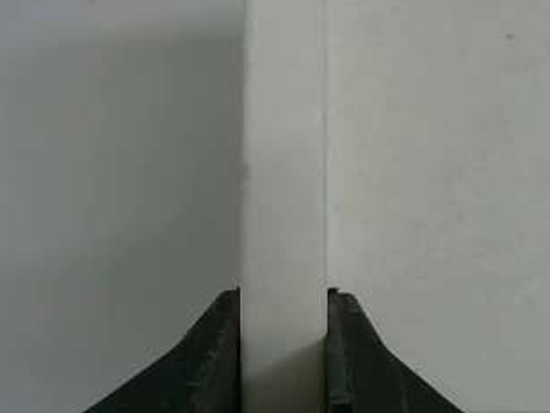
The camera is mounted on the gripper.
Estimate the distance that separates point (469,180) and point (380,41). (Unit: centimeters) Digits only. 3.6
Estimate the distance that separates point (346,307) and point (216,355). (Unit: centimeters) Digits only. 3.4
Estimate the distance that separates point (513,273) and point (420,91). (Unit: centimeters) Digits only. 4.5
